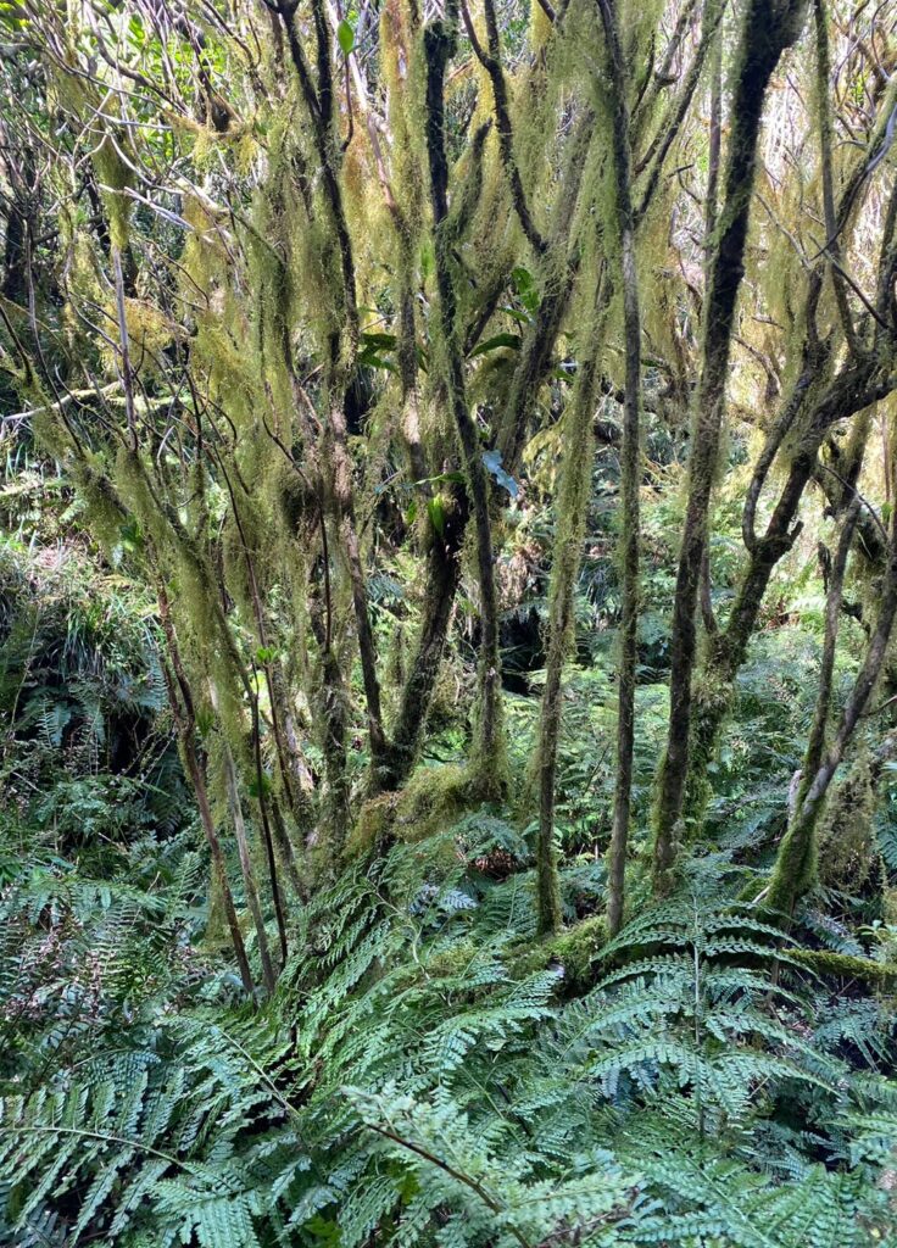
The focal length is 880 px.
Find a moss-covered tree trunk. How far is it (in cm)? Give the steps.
Location: (467, 422)
Edge pixels: (435, 22), (497, 796)
Size in the image = √((497 − 435)² + (796 − 22)²) = 776 px
Actual size ≈ 270.0 cm
Depth = focal length × actual size ÷ size in the image = 880 × 270.0 ÷ 776 = 306.2 cm
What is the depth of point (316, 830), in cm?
344.3
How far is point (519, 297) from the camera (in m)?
3.284
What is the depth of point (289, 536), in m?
3.469
